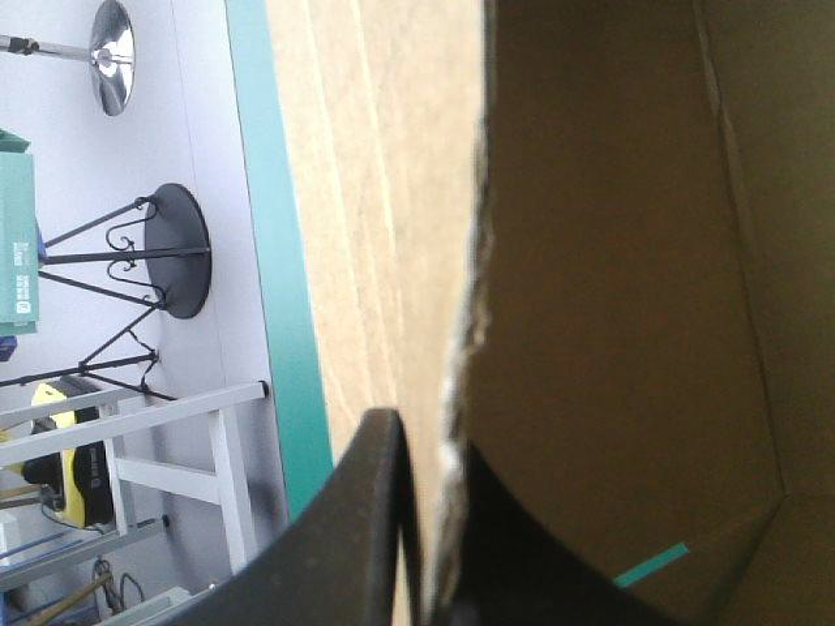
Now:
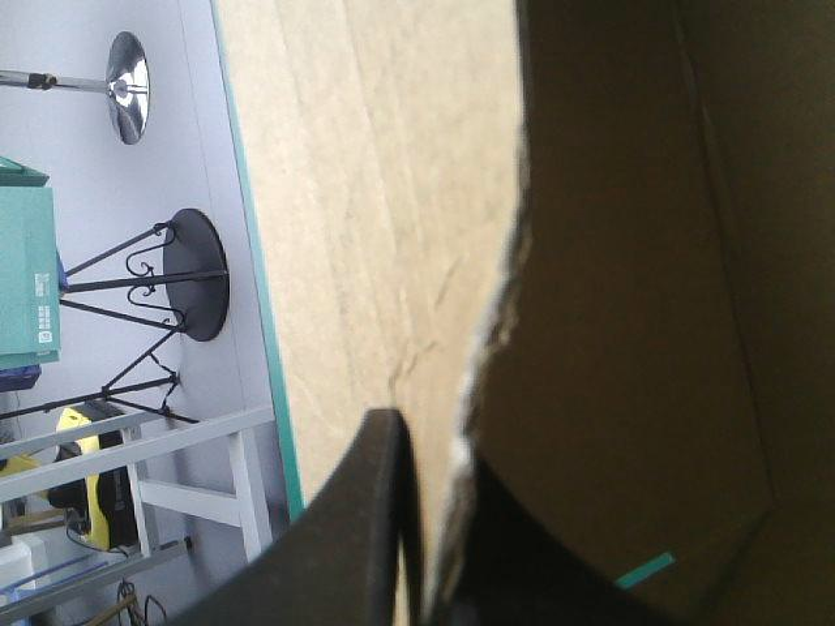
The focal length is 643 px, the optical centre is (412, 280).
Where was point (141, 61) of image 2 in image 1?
[127, 31]
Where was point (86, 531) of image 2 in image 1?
[61, 508]
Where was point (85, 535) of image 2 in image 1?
[60, 512]
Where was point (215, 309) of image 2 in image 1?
[197, 287]
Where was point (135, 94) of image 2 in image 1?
[119, 64]
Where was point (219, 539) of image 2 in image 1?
[198, 517]
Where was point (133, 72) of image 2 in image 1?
[118, 41]
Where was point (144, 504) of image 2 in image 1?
[121, 481]
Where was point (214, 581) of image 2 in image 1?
[194, 560]
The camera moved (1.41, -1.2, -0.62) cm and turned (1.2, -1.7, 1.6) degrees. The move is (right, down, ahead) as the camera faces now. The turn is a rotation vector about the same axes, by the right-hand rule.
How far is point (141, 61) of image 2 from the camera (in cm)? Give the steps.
Match in image 1: (127, 31)
Lens distortion: small
With the camera's turn undone = (127, 31) rotated by (-1.2, 1.7, -1.6) degrees = (145, 57)
Parallax in x = 145 - 141 = 4 px, too small to triangulate
Estimated depth ≈ 201.2 cm
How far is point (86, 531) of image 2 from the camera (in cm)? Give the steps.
Match in image 1: (61, 508)
Lens distortion: small
With the camera's turn undone = (61, 508) rotated by (-1.2, 1.7, -1.6) degrees = (89, 529)
Parallax in x = 89 - 86 = 3 px, too small to triangulate
Estimated depth ≈ 220.1 cm
